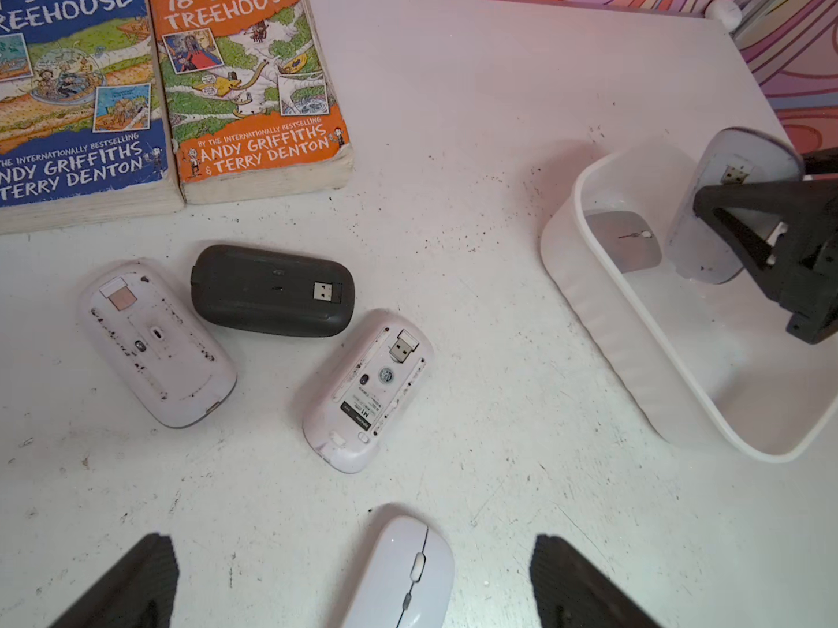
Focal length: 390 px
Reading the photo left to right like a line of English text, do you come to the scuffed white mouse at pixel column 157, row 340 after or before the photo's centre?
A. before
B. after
A. before
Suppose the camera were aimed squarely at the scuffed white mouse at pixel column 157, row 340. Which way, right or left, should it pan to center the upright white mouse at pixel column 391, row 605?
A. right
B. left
A. right
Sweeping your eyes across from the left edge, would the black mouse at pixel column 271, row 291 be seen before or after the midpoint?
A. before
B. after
A. before
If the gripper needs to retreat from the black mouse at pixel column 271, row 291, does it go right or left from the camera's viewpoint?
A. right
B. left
A. right
